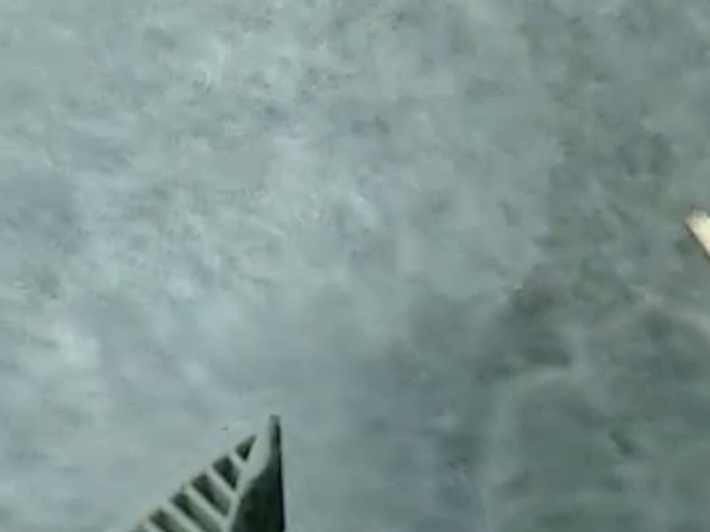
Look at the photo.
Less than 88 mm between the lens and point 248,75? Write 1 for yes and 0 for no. 0
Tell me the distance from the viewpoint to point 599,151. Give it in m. It's roughly 0.177 m from the lens.
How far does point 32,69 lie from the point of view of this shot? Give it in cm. That's 18.3 cm.
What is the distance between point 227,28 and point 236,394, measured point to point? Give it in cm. About 7.4 cm apart.
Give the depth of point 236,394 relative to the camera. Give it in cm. Close to 16.9 cm.
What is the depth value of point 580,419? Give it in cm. About 16.7 cm.
